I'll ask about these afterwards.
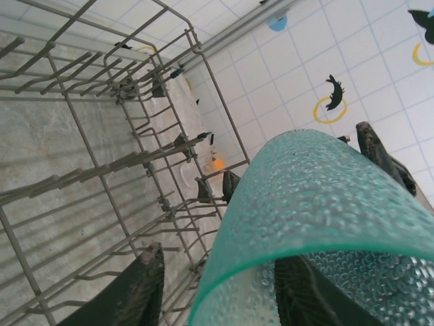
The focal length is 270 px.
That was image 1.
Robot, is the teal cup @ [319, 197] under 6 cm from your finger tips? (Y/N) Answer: Y
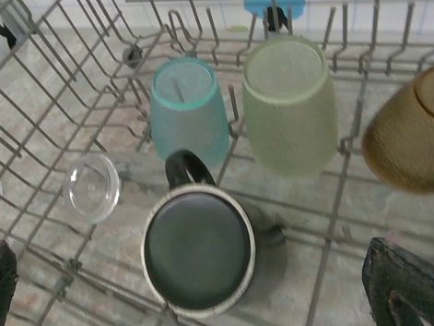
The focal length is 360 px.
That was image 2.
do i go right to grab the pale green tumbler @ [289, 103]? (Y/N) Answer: Y
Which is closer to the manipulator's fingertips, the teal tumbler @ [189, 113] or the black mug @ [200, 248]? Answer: The black mug
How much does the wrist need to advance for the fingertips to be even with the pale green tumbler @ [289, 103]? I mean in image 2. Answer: 15.1 cm
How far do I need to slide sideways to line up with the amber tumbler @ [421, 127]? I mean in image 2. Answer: Right 14.2 cm
